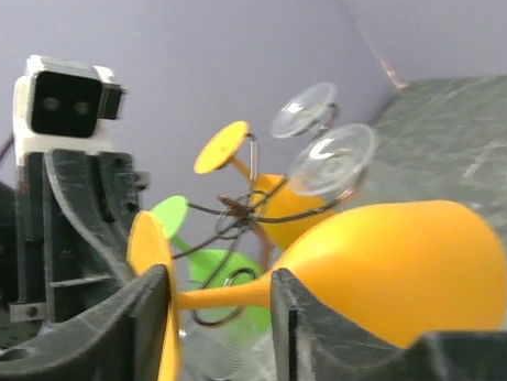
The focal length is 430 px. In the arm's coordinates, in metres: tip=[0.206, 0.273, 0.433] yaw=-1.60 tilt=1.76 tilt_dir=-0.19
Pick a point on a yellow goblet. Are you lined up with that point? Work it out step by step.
Yellow goblet: pixel (408, 269)
Spot straight below the gripper: (252, 292)
Offset right in the image: about 0.044 m
Offset up in the image: about 0.019 m
Image right, in the arm's axes = (cos(yaw), sin(yaw)) = (cos(-1.60), sin(-1.60)) = (-0.029, -1.000)
Image up, in the arm's axes = (-sin(yaw), cos(yaw)) = (1.000, -0.029)
Move = offset right * image right + offset up * image up = 0.044 * (-0.029, -1.000) + 0.019 * (1.000, -0.029) = (0.018, -0.045) m
Target = tip + move = (0.206, 0.273) + (0.018, -0.045) = (0.224, 0.228) m
Distance to move = sqrt(0.018^2 + (-0.045)^2) = 0.048 m
Lined up (within 0.02 m)? 0.048 >= 0.02, so no
